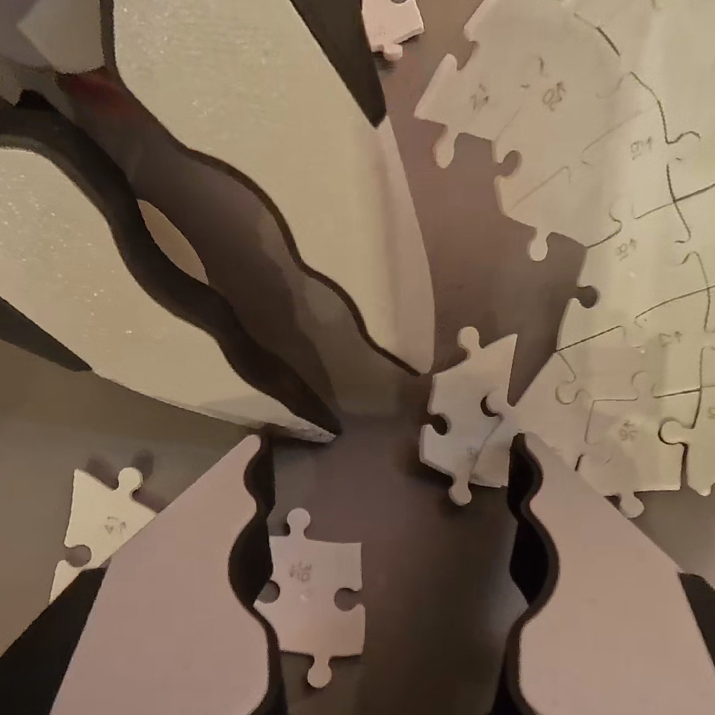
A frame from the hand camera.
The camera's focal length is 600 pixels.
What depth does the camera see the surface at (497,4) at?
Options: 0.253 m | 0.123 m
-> 0.123 m
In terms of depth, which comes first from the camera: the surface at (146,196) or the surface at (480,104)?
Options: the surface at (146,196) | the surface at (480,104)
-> the surface at (480,104)
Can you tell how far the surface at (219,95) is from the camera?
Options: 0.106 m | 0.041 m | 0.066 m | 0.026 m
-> 0.106 m
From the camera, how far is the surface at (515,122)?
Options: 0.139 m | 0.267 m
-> 0.139 m
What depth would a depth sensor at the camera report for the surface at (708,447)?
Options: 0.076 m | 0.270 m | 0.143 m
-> 0.143 m
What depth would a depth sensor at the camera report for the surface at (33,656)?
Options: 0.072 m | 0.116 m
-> 0.072 m
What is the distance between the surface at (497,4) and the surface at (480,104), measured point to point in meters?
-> 0.017 m
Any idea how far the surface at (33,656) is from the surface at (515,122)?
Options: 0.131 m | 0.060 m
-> 0.131 m
